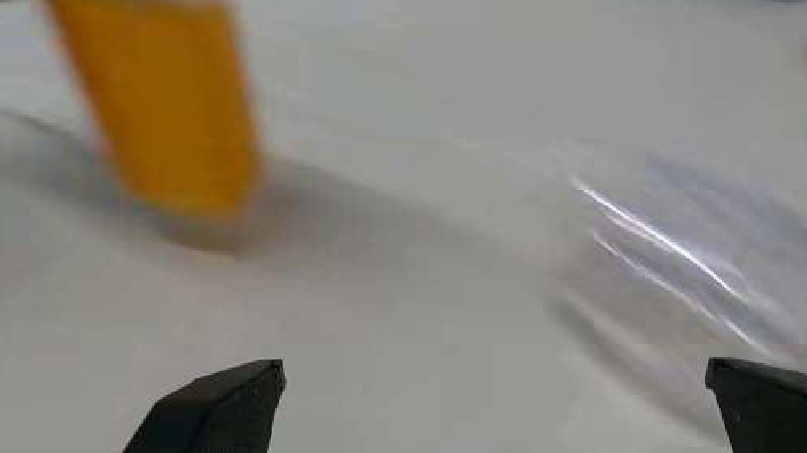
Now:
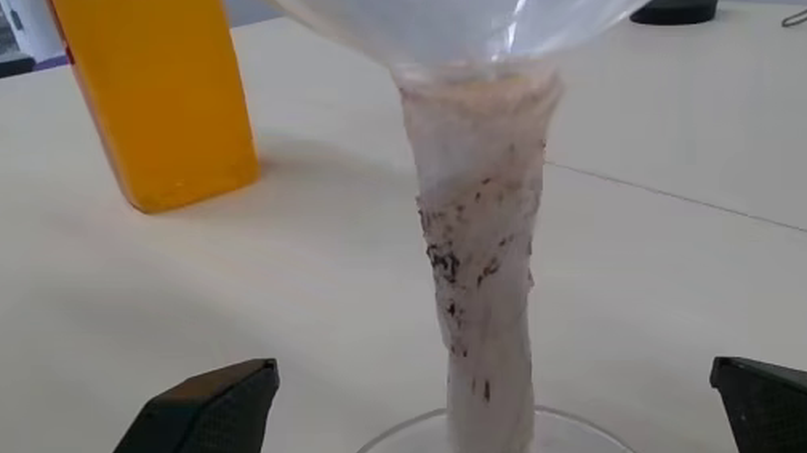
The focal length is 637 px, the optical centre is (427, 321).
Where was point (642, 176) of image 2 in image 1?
[365, 56]
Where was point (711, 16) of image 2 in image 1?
out of view
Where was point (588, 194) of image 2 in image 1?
[331, 67]
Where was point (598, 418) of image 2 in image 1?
[293, 165]
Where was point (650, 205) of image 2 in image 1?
[362, 74]
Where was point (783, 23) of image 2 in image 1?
out of view
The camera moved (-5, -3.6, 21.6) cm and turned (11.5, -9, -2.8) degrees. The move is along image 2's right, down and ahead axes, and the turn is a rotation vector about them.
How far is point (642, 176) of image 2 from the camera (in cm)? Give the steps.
Same point in image 1: (365, 56)
Lens distortion: small
Corrected for the turn = (365, 56) rotated by (-11.5, 9, 2.8) degrees = (476, 196)
Shift in x = 476 - 642 = -166 px
Pixels from centre = 476 - 427 = 49 px
Depth = (focal length * move right - pixels from centre * move ahead) / shift = (637 * (-5) - 49 * 21.6) / (-166) = (-3185 - 1058.4) / (-166) = -4243.4 / (-166) = 25.6 cm
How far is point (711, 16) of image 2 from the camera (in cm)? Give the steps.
Same point in image 1: out of view, so can't triangulate
Depth by eye: about 46.9 cm
